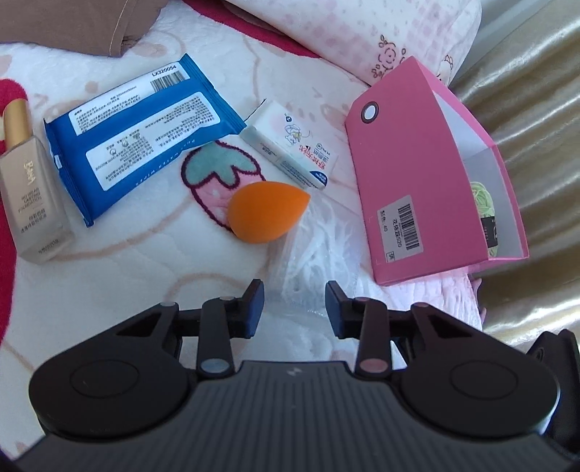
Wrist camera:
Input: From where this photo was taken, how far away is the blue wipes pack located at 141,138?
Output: 0.145m, roughly.
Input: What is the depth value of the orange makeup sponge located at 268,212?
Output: I'd say 0.166m.
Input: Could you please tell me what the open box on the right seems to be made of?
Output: Cardboard
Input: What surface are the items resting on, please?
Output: The items are resting on a pale, patterned fabric covering.
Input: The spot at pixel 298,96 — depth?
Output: The spot at pixel 298,96 sits about 0.261m away.
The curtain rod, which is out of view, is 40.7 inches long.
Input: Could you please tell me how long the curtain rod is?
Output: 40.7 inches
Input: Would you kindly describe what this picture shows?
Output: Black gripper fingers reach towards a clear, shiny object, with an orange rounded item, a blue pack, a bottle and a pink box nearby.
